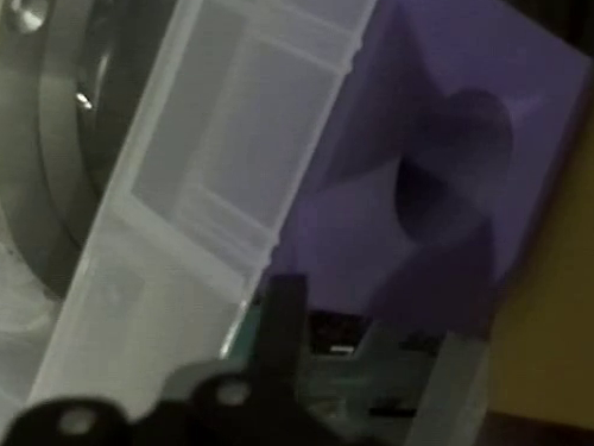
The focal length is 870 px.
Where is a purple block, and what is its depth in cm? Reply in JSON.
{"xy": [461, 100], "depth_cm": 19.1}
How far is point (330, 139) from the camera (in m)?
0.17
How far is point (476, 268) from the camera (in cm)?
21.6
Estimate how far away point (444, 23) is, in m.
0.18
